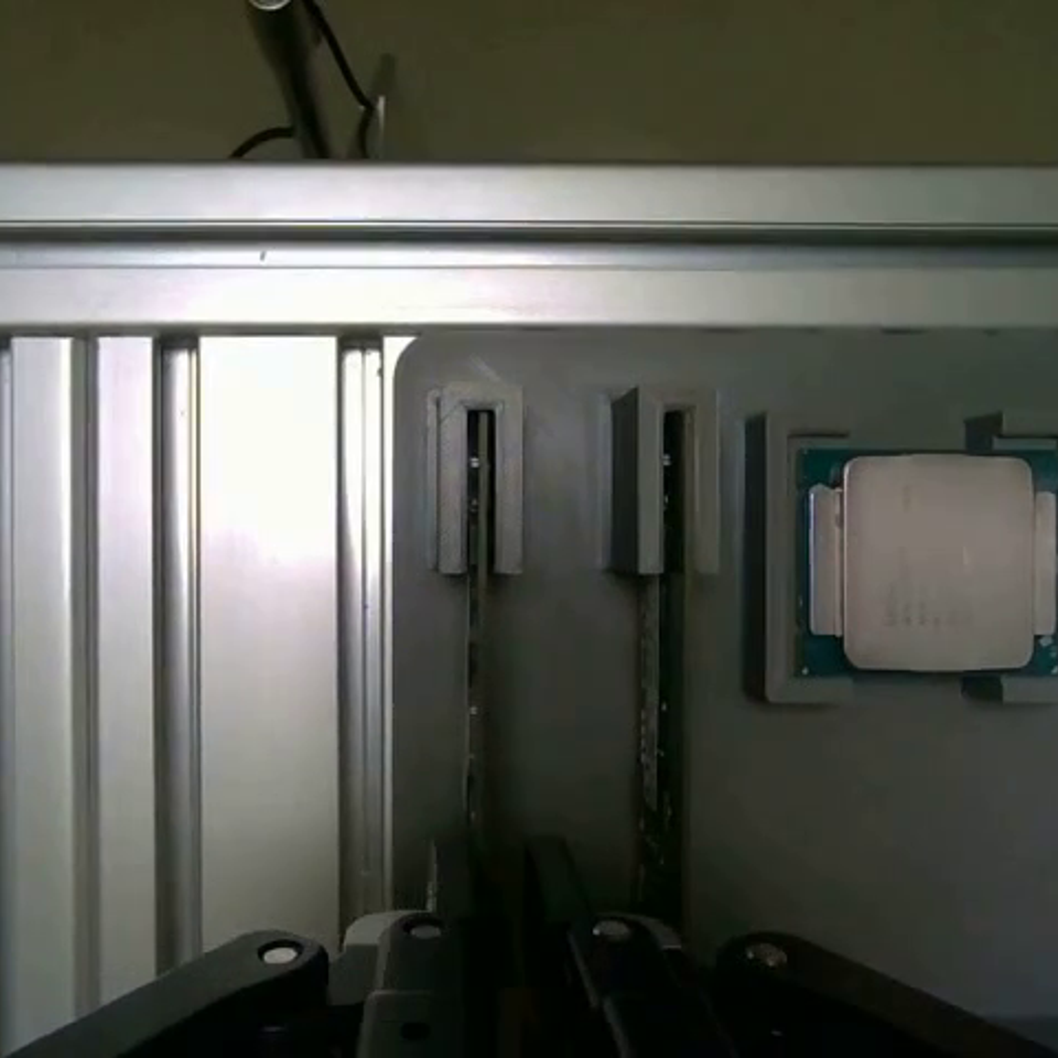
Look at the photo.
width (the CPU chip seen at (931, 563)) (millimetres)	50
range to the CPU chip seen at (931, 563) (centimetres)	16.7
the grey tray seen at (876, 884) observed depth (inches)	7.1
